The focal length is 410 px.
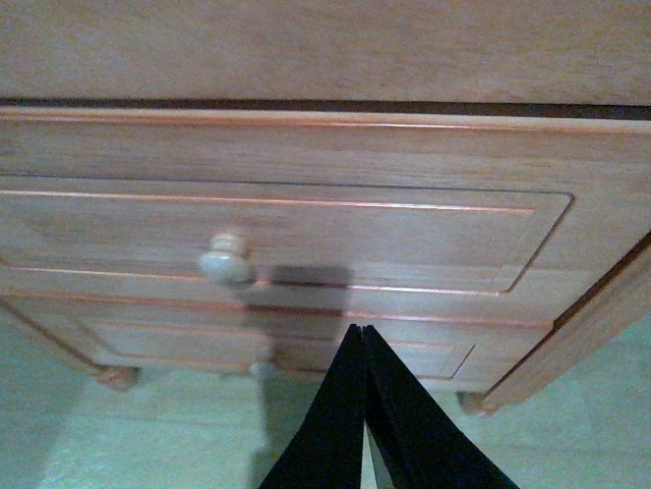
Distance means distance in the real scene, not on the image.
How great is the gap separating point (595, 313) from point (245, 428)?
0.34 meters

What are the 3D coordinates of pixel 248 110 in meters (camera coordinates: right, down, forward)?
(-0.025, -0.045, 0.132)

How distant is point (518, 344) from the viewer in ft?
0.86

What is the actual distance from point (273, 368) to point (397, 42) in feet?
0.96

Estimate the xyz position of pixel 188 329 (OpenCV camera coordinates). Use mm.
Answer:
(-97, 57, 286)

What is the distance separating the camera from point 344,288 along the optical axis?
0.712 feet

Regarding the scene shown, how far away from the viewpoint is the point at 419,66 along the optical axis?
0.12 m

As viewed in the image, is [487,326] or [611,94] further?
[487,326]

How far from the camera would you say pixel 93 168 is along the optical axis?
15.7cm

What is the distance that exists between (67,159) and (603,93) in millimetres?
186

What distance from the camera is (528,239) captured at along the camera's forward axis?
0.17m

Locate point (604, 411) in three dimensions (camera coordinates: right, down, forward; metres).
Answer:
(0.288, 0.167, 0.415)

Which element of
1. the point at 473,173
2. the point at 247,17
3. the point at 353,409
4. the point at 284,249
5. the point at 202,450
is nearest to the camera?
the point at 353,409

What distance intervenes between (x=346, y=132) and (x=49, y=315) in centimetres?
26.9

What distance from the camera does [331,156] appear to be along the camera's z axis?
14.2 cm

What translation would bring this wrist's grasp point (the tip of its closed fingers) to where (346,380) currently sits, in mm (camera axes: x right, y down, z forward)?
(-4, 2, -24)

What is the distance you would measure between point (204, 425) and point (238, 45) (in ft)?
1.33

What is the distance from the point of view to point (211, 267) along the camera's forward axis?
0.19 m

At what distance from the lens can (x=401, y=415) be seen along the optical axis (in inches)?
2.69

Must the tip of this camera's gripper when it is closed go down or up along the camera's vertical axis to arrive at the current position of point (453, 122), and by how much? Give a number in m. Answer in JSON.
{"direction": "up", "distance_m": 0.062}

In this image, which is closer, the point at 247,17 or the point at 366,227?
the point at 247,17

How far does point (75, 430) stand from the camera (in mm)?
434

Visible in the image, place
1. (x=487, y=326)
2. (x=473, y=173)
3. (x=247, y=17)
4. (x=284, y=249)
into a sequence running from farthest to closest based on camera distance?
(x=487, y=326) → (x=284, y=249) → (x=473, y=173) → (x=247, y=17)

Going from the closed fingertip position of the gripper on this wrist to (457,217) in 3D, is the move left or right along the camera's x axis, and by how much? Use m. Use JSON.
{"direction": "right", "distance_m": 0.045}

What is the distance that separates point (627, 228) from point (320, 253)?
128 mm

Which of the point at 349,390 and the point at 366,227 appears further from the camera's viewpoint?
the point at 366,227

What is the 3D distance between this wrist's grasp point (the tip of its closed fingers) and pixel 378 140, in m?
0.07
